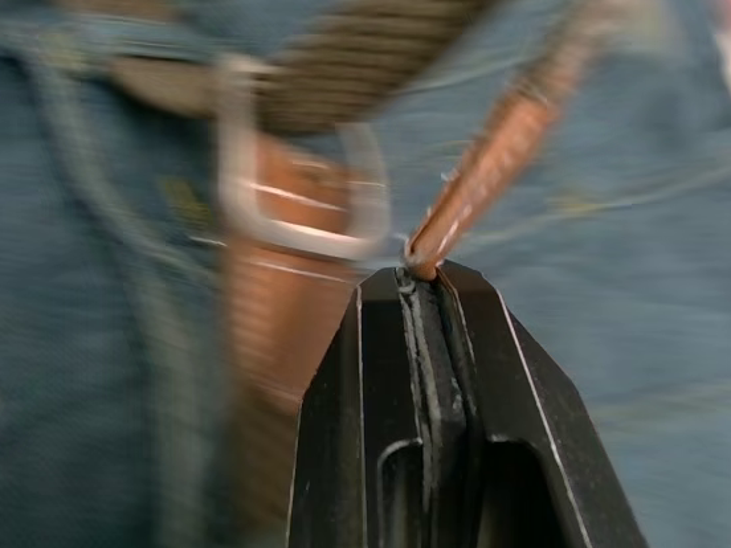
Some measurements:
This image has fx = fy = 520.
So how far away from us is the surface at <175, 269> in this picture, in centimeters? Say it as you would aloud.
fourteen centimetres
Is the surface at <460, 326> nearer the camera than the surface at <65, 130> is?
yes
Let me know the depth of the surface at <317, 383>. Give it in centimeters. Say it as you would aloud.
seven centimetres
Along the optical axis, what's the offset from the surface at <269, 326> to the surface at <694, 97>, in centimeters? Say it as you would aloud.
seventeen centimetres
In the actual world, the surface at <65, 232> is how far from the surface at <269, 326>, in centimeters? Say it as you would aloud.
seven centimetres
In this picture, how far from the camera is the surface at <65, 232>, in centimeters? Say it as you would aloud.
fourteen centimetres
